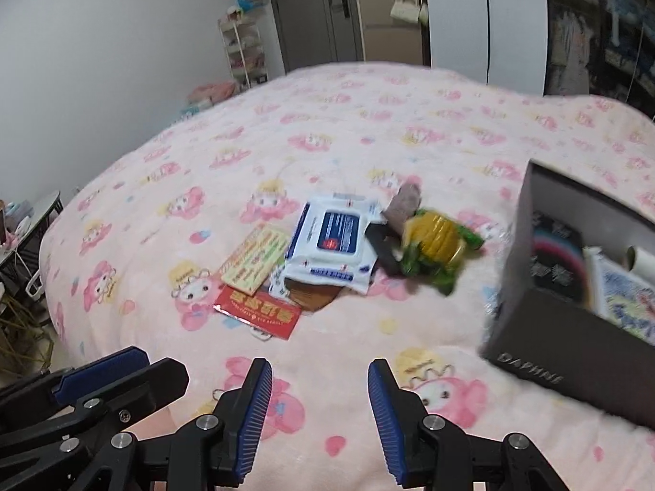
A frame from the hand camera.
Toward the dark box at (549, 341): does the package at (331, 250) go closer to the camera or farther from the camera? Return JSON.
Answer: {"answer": "closer"}
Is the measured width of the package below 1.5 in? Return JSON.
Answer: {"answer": false}
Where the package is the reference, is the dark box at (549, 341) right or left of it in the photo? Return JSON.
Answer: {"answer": "right"}
